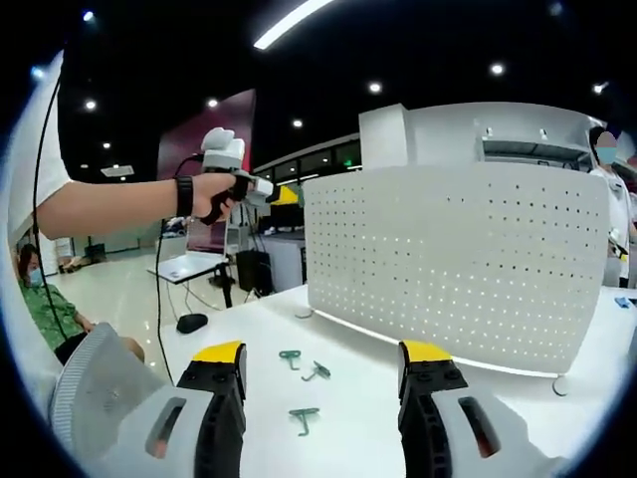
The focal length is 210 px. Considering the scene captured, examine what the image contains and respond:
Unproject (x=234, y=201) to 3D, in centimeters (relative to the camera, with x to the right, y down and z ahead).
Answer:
(-14.1, -7.2, 31.4)

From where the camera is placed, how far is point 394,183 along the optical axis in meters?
0.372

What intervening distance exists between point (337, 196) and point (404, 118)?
2.649 m

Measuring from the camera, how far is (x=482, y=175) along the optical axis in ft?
0.828

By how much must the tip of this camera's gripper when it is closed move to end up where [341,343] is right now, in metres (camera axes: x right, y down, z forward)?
(0.034, 0.160, 0.305)

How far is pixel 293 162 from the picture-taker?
467.6cm

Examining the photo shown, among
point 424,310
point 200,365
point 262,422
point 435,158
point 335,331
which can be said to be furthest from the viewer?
point 435,158

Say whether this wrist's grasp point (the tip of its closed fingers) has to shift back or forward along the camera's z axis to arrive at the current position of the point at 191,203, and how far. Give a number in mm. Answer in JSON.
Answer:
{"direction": "forward", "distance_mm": 118}

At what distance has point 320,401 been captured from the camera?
26.5cm

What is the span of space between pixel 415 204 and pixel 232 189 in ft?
1.026

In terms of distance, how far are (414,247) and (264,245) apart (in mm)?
2626

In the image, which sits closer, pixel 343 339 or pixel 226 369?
pixel 226 369

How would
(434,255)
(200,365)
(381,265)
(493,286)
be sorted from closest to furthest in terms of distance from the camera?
(200,365)
(493,286)
(434,255)
(381,265)

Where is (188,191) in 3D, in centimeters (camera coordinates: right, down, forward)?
(-18.0, -7.4, 23.7)

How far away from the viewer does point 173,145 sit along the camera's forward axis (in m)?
0.707

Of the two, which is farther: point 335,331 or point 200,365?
point 335,331

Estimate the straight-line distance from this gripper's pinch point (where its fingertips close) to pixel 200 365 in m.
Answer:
0.086

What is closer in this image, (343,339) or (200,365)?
(200,365)

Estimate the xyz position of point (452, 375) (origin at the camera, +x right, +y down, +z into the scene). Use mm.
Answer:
(54, 54, 62)

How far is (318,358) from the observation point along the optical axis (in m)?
0.383

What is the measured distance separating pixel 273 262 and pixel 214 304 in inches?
37.51

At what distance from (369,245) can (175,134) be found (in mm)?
968

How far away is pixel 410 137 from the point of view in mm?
2383

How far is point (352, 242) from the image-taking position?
0.464 m

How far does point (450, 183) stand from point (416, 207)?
0.078 meters

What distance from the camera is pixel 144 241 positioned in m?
3.727

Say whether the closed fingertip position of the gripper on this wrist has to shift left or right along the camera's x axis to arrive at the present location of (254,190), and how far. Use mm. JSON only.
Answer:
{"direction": "left", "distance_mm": 118}
